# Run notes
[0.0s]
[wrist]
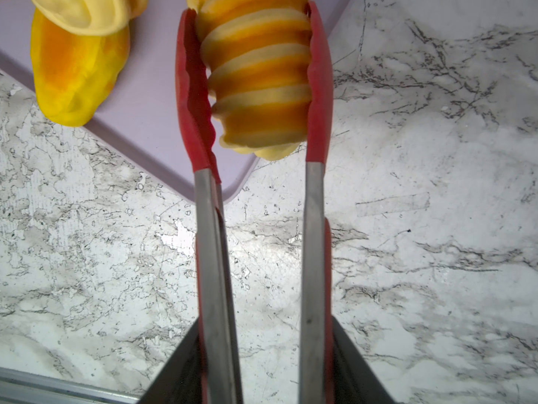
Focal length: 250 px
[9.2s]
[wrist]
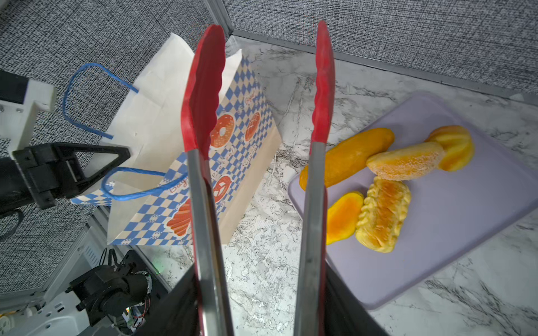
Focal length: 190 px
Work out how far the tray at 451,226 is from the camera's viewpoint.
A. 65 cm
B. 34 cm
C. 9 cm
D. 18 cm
B.

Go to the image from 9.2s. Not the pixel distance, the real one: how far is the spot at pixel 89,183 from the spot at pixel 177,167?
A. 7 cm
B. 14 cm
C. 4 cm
B.

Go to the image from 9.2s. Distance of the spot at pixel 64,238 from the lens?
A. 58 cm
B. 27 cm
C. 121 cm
A.

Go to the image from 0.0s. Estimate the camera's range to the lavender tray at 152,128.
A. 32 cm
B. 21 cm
B.

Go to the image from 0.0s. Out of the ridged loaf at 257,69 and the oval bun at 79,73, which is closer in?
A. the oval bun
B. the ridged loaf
B.

